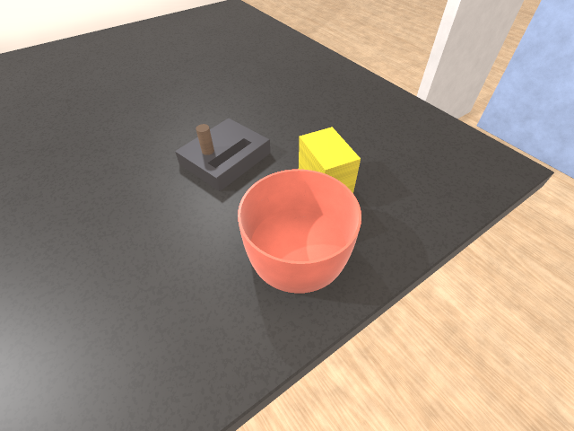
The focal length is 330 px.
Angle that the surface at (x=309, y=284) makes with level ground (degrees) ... 83
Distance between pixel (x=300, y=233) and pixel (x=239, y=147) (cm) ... 16.0
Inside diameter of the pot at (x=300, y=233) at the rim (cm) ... 10.8
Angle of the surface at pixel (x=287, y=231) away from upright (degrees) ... 90
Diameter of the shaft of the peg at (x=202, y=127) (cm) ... 1.6
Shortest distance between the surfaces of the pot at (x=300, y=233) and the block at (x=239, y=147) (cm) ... 7.4
